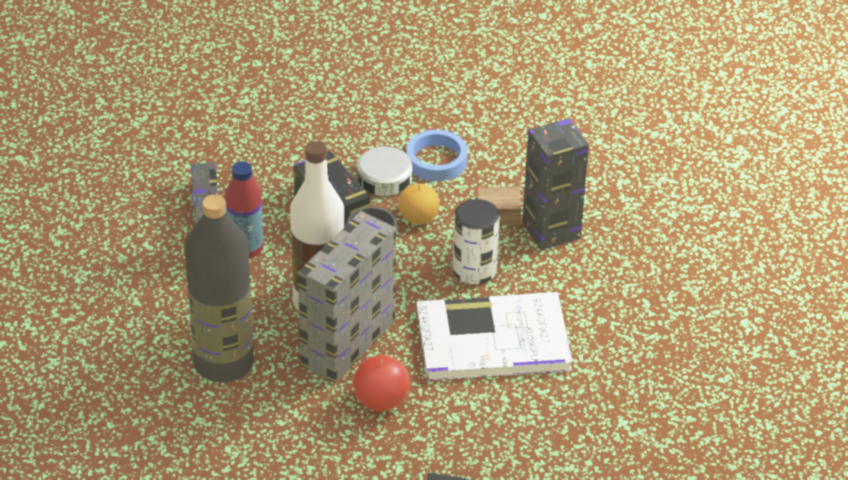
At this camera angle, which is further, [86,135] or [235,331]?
[86,135]

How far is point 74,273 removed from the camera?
348.7cm

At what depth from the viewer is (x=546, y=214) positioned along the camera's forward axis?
349.1 cm

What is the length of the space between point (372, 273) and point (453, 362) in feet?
0.594

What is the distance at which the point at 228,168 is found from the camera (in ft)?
12.022

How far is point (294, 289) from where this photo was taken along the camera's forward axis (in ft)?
11.216

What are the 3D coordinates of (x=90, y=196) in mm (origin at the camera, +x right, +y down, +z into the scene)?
(-518, -68, 3611)

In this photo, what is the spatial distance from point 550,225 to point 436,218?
18.9cm

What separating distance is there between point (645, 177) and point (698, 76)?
0.273m

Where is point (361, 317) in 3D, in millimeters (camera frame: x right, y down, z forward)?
(-89, 111, 3318)

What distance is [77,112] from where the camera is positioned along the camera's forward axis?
147.88 inches

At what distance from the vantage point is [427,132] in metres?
3.699

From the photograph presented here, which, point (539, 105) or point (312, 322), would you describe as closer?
point (312, 322)

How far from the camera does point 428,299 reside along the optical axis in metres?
3.460

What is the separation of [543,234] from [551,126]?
172 millimetres

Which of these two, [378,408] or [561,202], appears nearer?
[378,408]

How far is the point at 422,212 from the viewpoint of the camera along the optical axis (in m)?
3.541
